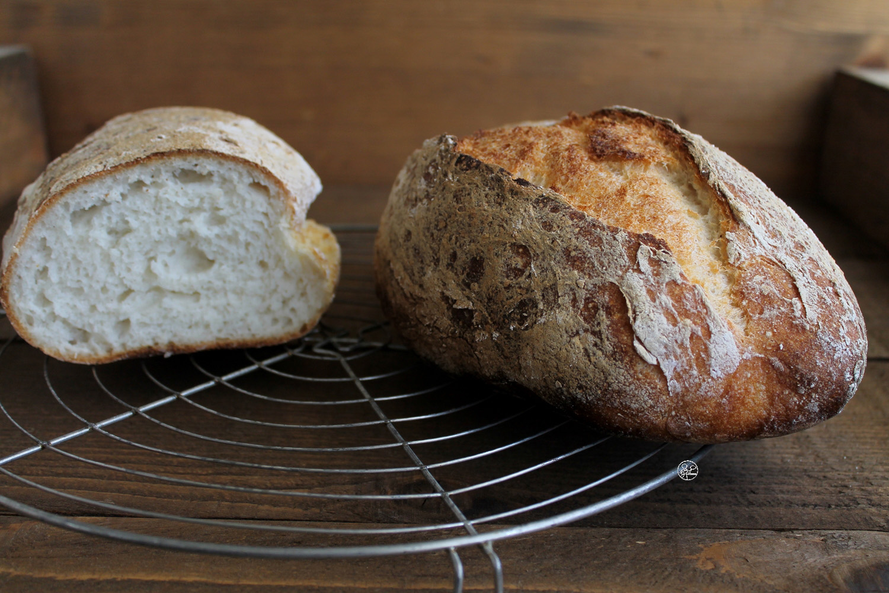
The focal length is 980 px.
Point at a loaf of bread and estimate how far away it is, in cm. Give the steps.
Location: (620, 279)
Edge pixels: (386, 207), (862, 356)
Apparent span = sqrt((862 - 386)^2 + (356 - 207)^2) = 499 px
Actual span: about 17.5 cm
Distance = focal length * actual span / apparent span = 980 * 17.5 / 499 = 34.4 cm
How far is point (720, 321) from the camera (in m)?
0.327
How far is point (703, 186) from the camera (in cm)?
36.3
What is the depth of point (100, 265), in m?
0.392
